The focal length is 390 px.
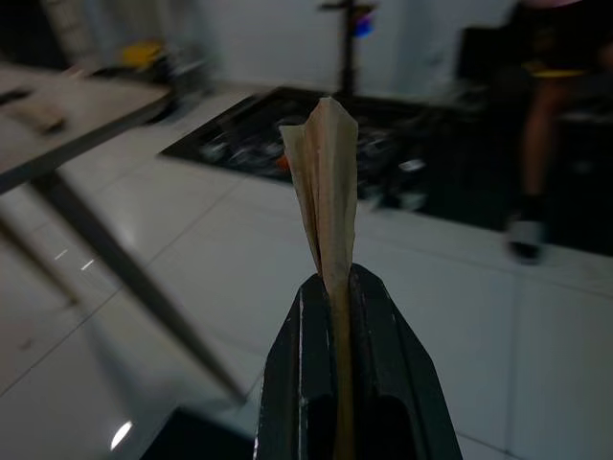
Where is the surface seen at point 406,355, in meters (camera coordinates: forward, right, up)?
(0.074, 0.019, -0.025)

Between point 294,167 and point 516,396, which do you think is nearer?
point 294,167

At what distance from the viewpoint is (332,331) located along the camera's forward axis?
0.263 feet

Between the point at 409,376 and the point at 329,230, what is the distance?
4.6 centimetres

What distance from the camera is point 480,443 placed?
2.754ft

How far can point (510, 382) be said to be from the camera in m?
0.927

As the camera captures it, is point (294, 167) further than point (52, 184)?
No

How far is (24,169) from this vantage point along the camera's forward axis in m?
0.381

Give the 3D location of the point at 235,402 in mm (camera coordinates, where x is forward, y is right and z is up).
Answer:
(922, -164, -421)

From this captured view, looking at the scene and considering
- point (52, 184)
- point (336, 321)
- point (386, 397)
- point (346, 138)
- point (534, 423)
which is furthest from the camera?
point (534, 423)

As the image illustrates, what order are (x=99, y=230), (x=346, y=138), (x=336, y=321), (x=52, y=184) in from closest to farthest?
(x=336, y=321)
(x=346, y=138)
(x=52, y=184)
(x=99, y=230)

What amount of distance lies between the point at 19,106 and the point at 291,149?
511mm

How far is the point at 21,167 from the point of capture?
378 mm

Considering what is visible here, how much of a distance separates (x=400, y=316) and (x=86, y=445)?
105.6 centimetres

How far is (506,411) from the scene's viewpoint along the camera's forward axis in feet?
2.894

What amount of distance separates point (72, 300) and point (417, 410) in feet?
4.474

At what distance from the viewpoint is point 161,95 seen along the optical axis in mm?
486

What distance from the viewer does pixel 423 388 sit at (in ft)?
0.226

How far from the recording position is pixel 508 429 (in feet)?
2.799

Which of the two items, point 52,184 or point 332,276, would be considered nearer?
point 332,276

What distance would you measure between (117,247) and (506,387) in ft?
2.940

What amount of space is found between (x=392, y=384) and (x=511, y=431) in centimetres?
99.2

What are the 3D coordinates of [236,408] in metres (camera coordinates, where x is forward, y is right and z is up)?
(0.914, -0.161, -0.433)
